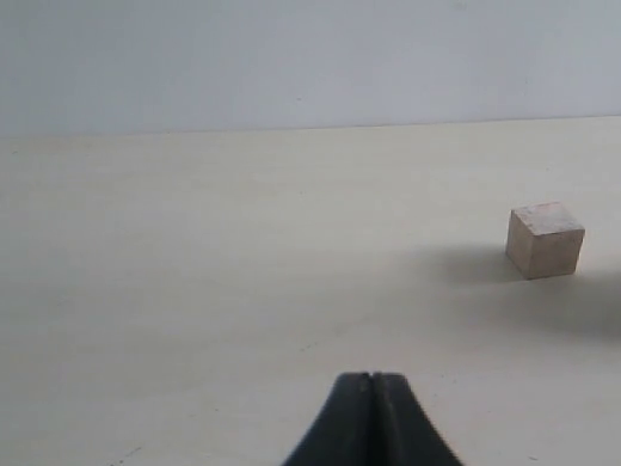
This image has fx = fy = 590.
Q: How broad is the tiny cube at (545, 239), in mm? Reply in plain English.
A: Somewhere near 54 millimeters.
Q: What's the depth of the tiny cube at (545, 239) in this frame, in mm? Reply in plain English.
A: That's 417 millimeters.
